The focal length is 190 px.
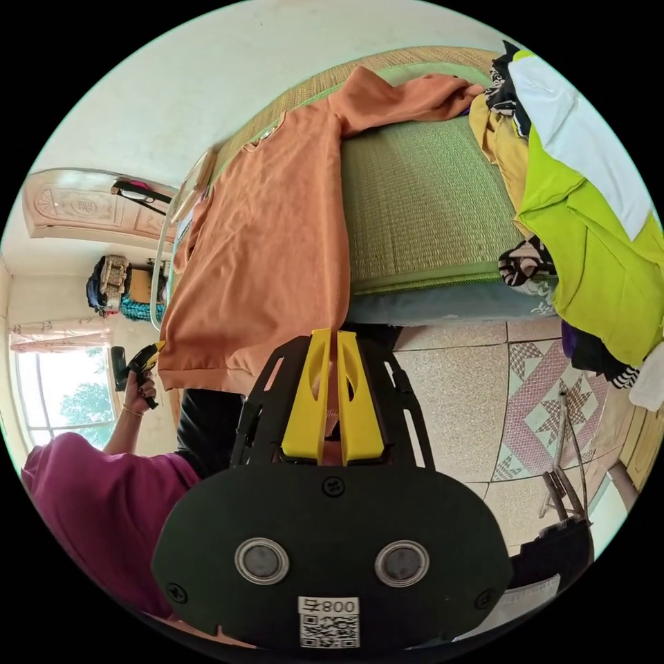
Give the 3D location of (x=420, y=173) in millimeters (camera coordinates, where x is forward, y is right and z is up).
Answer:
(217, 132, 251)

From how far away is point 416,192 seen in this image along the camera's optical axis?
224 millimetres

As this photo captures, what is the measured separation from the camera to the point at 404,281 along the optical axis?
238 mm

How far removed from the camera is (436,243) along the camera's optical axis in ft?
0.70

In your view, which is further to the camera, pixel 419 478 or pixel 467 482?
pixel 467 482

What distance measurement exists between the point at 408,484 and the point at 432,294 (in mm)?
236

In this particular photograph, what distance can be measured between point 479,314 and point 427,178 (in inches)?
8.81

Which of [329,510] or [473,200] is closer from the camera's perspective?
[329,510]

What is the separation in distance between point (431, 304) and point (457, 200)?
154 millimetres

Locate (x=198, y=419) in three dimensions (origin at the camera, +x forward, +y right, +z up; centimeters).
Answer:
(40.2, -35.5, -21.5)

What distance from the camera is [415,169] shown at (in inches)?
8.69

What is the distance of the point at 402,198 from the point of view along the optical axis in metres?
0.23

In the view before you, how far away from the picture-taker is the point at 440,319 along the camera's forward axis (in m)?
0.28

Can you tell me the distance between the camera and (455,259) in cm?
20.0

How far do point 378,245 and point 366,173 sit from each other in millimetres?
154

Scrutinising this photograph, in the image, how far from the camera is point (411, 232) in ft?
0.76

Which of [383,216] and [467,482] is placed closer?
[383,216]

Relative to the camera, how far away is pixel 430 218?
21.5 centimetres

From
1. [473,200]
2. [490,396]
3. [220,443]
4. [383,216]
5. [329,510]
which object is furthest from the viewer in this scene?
[490,396]

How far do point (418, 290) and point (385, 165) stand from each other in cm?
23.2

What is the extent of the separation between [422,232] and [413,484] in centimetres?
27.2

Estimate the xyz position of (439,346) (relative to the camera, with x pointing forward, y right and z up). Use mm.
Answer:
(715, 423, -40)

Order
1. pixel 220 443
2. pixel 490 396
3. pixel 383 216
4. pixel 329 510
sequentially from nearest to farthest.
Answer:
pixel 329 510 → pixel 383 216 → pixel 220 443 → pixel 490 396
